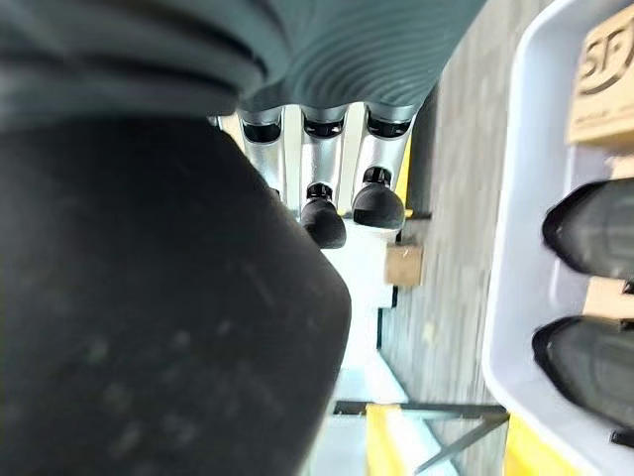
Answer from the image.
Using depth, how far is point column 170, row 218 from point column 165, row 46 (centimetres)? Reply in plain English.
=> Straight-line distance, point column 170, row 218 to point column 165, row 46: 2.5 cm.
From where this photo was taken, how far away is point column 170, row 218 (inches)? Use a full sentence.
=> From the lens, point column 170, row 218 is about 2.0 in away.
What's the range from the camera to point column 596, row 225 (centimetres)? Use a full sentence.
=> From the viewpoint of this photo, point column 596, row 225 is 30.9 cm away.
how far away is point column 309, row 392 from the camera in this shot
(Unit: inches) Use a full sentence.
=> Point column 309, row 392 appears at a camera distance of 2.0 in.
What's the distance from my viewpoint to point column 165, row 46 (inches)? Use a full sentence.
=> The estimated depth of point column 165, row 46 from the camera is 1.8 in.
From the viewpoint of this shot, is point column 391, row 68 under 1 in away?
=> No.
